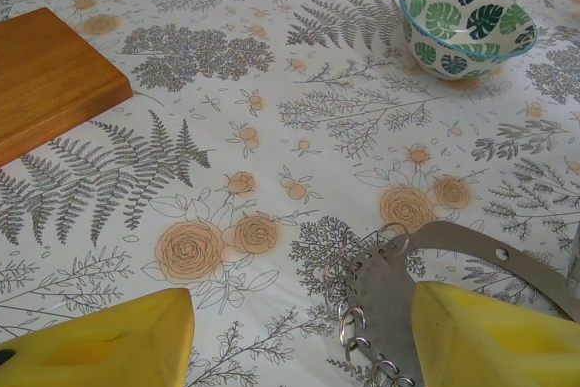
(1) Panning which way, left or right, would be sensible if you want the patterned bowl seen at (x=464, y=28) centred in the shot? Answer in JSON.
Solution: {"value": "right"}
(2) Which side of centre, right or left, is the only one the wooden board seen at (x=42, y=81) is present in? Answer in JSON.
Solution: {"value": "left"}
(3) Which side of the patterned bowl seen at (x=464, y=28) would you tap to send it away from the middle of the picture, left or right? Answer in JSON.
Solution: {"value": "left"}
